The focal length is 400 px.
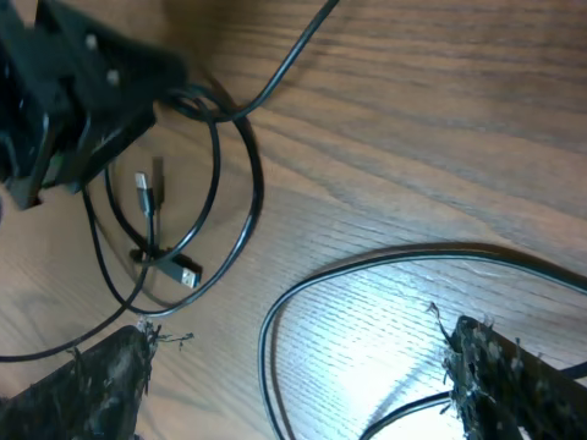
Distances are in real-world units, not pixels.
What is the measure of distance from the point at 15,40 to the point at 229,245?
162 millimetres

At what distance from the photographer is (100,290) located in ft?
1.190

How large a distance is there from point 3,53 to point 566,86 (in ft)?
0.773

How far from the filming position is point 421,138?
0.199 metres

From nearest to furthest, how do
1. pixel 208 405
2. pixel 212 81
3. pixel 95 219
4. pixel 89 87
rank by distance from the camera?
pixel 89 87 < pixel 212 81 < pixel 208 405 < pixel 95 219

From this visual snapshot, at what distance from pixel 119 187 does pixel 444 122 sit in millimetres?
259

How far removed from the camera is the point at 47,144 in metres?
0.173

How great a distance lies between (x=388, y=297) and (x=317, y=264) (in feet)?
0.150

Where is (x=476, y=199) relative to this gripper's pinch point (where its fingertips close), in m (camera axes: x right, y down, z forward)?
(0.089, -0.044, 0.095)

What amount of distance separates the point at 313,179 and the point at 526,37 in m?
0.122

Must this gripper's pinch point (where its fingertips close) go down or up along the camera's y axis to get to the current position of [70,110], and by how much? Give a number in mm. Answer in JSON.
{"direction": "up", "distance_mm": 81}

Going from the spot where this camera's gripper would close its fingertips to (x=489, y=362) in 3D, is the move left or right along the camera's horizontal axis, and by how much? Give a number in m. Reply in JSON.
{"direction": "right", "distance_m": 0.041}

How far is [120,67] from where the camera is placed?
21.3cm

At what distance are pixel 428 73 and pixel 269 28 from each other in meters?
0.101

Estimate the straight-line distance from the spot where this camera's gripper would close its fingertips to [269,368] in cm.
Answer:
18.6

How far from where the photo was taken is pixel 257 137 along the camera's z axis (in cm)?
25.1

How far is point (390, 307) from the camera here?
0.717ft

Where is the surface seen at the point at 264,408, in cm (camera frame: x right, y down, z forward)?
(-2.0, 13.2, 27.6)

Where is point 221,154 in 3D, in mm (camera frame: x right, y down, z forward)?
(-48, -44, 267)

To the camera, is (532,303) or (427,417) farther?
(427,417)

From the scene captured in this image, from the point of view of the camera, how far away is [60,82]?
0.167 m

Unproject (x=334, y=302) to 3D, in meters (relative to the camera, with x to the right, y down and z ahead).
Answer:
(0.024, 0.049, 0.237)

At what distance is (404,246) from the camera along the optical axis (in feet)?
0.690

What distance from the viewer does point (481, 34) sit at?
0.591ft

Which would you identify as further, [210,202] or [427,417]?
[210,202]

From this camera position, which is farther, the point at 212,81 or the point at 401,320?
the point at 212,81

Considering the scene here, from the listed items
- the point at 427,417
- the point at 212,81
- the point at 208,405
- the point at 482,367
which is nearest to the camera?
the point at 482,367
